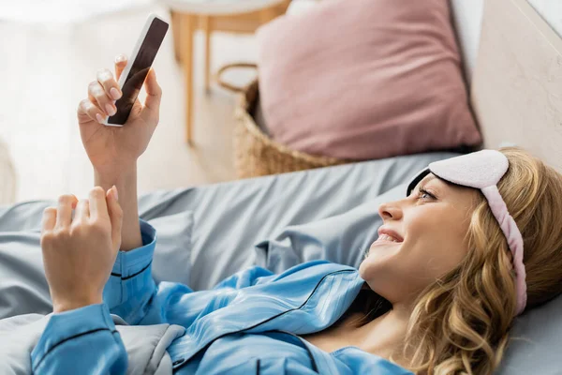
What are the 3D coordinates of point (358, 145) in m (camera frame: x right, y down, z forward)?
(0.20, -0.11, 1.70)

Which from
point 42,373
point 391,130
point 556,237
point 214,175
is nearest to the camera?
point 42,373

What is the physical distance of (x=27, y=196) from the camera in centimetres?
222

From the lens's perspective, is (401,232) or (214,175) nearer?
(401,232)

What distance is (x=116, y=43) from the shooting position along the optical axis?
117 inches

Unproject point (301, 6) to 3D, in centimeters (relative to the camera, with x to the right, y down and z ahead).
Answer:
(9, -83, 304)

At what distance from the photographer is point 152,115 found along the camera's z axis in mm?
1156

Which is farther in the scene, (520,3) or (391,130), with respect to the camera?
(391,130)

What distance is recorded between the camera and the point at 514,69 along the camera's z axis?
53.9 inches

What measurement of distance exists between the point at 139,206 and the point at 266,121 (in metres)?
0.54

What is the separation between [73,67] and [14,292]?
1.83 m

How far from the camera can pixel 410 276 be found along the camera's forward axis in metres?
1.02

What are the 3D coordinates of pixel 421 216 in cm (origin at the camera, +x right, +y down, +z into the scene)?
(22, 4, 103)

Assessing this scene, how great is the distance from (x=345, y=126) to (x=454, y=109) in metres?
0.27

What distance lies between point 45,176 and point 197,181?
1.72 feet

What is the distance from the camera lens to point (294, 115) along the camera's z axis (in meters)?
1.81

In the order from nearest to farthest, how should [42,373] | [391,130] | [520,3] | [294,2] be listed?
[42,373] → [520,3] → [391,130] → [294,2]

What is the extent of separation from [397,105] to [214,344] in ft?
3.01

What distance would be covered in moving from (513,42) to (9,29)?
241 cm

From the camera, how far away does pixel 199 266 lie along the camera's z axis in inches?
55.0

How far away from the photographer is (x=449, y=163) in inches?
41.6

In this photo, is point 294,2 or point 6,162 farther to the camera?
point 294,2

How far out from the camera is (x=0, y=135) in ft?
8.02
